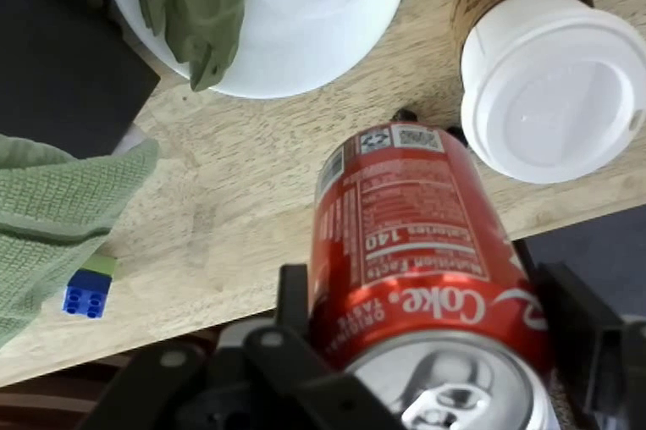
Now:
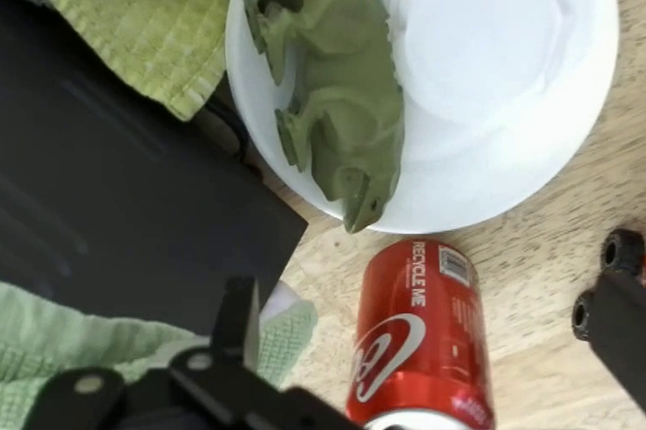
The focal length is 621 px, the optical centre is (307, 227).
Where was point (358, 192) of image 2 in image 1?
[202, 58]
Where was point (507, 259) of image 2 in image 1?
[320, 124]
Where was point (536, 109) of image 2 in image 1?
[345, 8]
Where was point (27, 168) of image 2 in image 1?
out of view
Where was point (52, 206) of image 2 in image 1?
out of view
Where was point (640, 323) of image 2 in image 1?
on the gripper
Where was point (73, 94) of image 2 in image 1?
out of view
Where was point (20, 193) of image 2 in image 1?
out of view
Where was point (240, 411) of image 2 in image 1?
on the gripper
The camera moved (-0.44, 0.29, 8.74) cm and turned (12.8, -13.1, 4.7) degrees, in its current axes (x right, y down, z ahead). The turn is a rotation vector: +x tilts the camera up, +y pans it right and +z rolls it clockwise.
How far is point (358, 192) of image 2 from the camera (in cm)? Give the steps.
Match in image 1: (202, 58)
Lens distortion: small
Without the rotation = (202, 58) rotated by (-12.8, 13.1, -4.7) degrees = (339, 205)
Shift in x = 339 - 358 = -19 px
Pixels from centre = 339 - 307 = 32 px
Depth = (focal length * move right - pixels from centre * move ahead) / shift = (621 * (-0.44) - 32 * 8.74) / (-19) = (-273.24 - 279.68) / (-19) = -552.92 / (-19) = 29.1 cm
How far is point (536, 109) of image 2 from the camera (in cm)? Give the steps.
Match in image 1: (345, 8)
Lens distortion: small
Without the rotation = (345, 8) rotated by (-12.8, 13.1, -4.7) degrees = (474, 142)
Shift in x = 474 - 536 = -62 px
Pixels from centre = 474 - 307 = 167 px
Depth = (focal length * move right - pixels from centre * move ahead) / shift = (621 * (-0.44) - 167 * 8.74) / (-62) = (-273.24 - 1459.58) / (-62) = -1732.82 / (-62) = 27.9 cm
